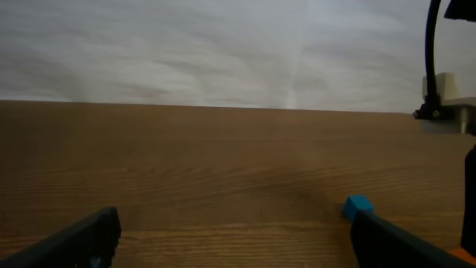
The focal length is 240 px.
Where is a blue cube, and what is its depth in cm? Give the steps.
Pixel: (358, 203)
Edge pixels: (344, 212), (368, 199)
Size in pixels = sqrt((368 - 344)^2 + (212 - 199)^2) = 27 px
True size: about 3.8 cm
Depth = focal length * true size / size in pixels = 240 * 3.8 / 27 = 33.8 cm
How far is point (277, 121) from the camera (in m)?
0.60
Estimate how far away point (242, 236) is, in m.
0.30
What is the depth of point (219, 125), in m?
0.55
